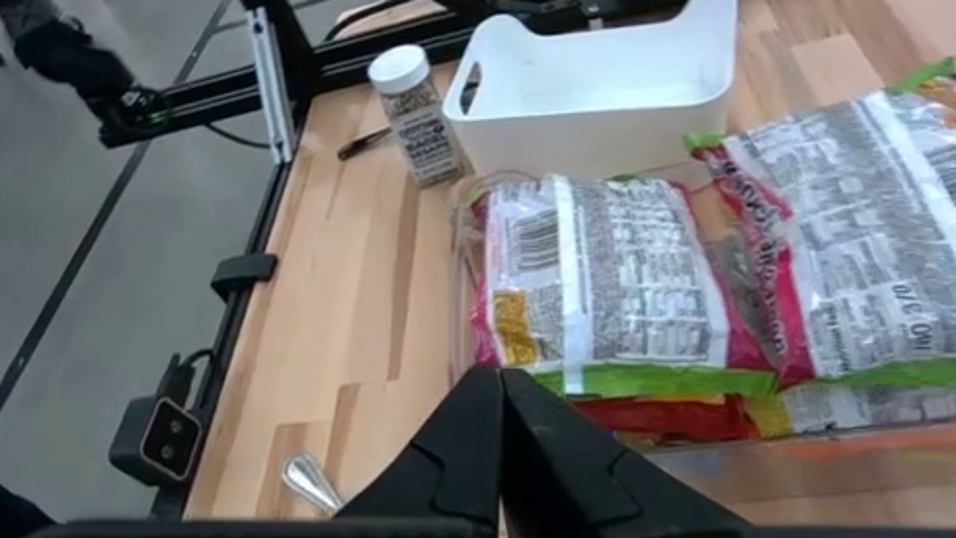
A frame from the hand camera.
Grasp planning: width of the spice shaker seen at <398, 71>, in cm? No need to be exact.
approximately 4 centimetres

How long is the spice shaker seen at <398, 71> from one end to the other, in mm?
approximately 111 millimetres

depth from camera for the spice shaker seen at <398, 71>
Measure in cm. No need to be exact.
approximately 45 centimetres

